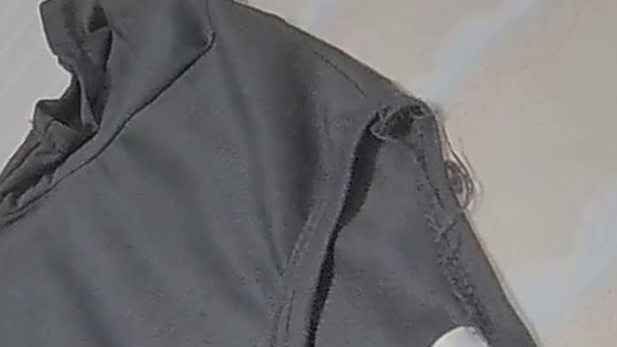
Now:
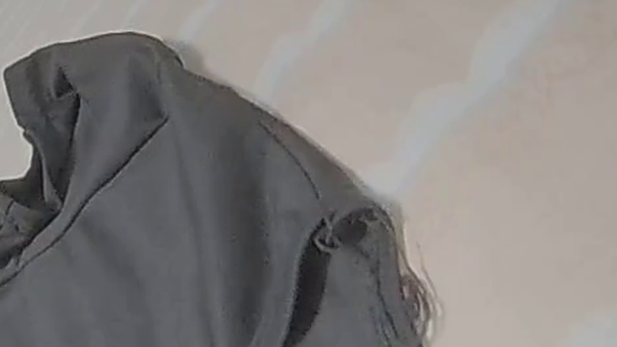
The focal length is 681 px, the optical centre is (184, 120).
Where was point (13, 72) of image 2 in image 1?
[48, 7]
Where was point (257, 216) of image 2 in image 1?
[309, 119]
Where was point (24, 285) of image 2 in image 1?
[59, 198]
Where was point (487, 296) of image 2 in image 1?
[520, 172]
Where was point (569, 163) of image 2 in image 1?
[589, 68]
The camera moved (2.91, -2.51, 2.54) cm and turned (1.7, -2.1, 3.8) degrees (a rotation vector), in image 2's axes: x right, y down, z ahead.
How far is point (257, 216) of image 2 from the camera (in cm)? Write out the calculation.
Same point in image 1: (309, 119)
Lens distortion: small
With the camera's turn undone = (309, 119) rotated by (-1.7, 2.1, -3.8) degrees = (335, 130)
Parallax in y = 130 - 216 = -86 px
Pixels from centre = 130 - 120 = 10 px
Depth = (focal length · move down - pixels from centre · move ahead) / parallax = (681 · (-2.51) - 10 · 2.54) / (-86) = (-1709.31 - 25.4) / (-86) = -1734.71 / (-86) = 20.2 cm
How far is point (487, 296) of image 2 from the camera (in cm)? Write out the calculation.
Same point in image 1: (520, 172)
Lens distortion: too large to triangulate
Depth ≈ 13.6 cm
